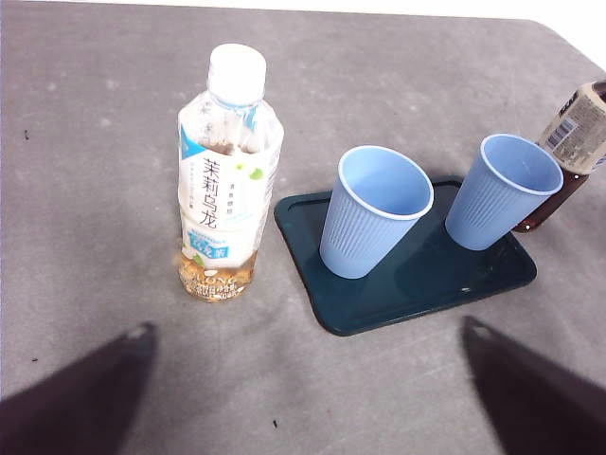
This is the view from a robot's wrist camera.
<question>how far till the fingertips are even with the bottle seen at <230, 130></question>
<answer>0.140 m forward.</answer>
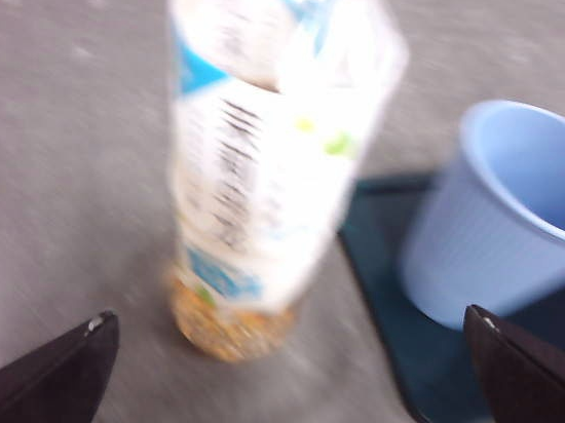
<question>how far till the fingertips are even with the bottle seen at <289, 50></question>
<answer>0.011 m forward.</answer>
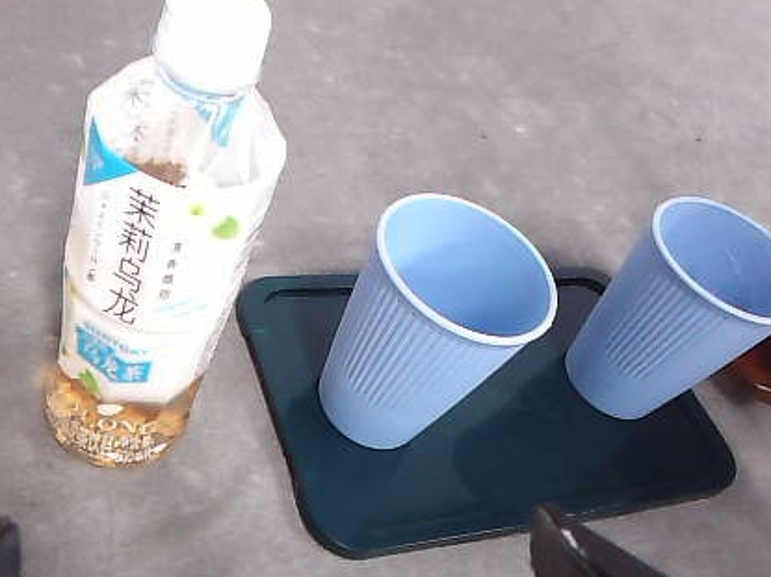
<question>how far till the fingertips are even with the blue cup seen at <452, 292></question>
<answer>0.279 m forward.</answer>
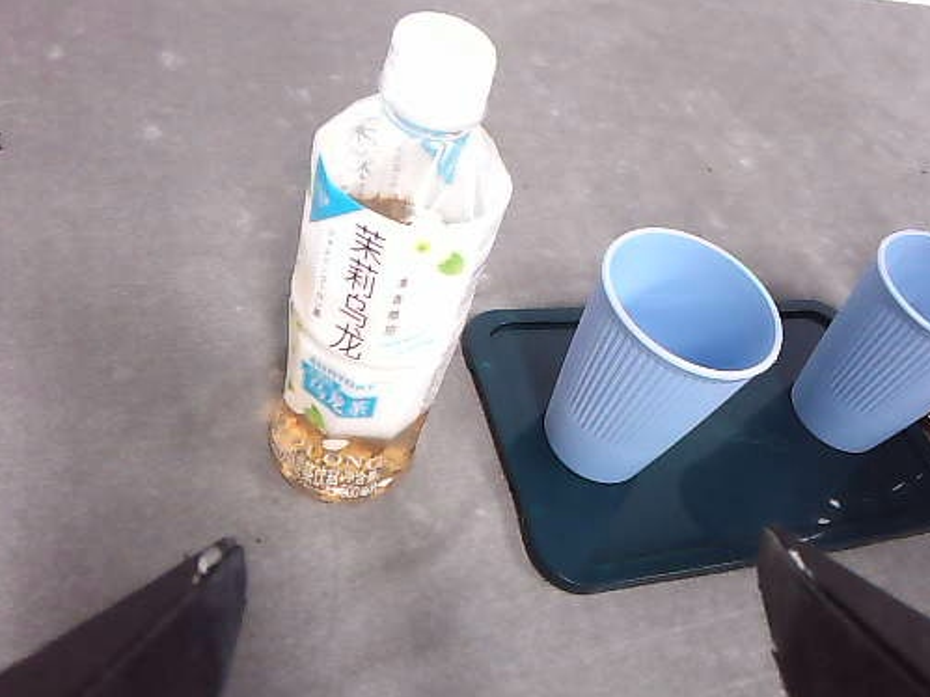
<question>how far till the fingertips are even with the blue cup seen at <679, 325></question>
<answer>0.279 m forward.</answer>
